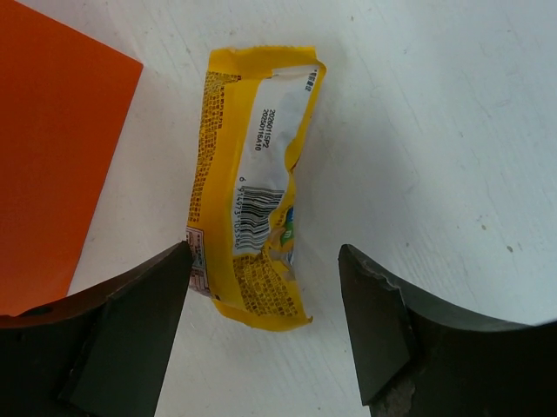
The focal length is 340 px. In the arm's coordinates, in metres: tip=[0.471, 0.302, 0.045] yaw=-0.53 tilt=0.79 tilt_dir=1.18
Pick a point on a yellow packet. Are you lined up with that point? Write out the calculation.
Yellow packet: pixel (259, 95)
Going straight down, the gripper lands at: (264, 251)
Error right in the image ≈ 0.000 m
Error up in the image ≈ 0.064 m
Image right, in the arm's axes = (cos(yaw), sin(yaw)) = (cos(-0.53), sin(-0.53)) = (0.863, -0.506)
Image up, in the arm's axes = (-sin(yaw), cos(yaw)) = (0.506, 0.863)
Move = error right × image right + error up × image up = 0.000 × (0.863, -0.506) + 0.064 × (0.506, 0.863) = (0.032, 0.055) m
New position = tip + move = (0.471, 0.302) + (0.032, 0.055) = (0.503, 0.357) m
Distance to move = √(0.032² + 0.055²) = 0.064 m
Lined up (within 0.02 m)? 0.064 ≥ 0.02, so no
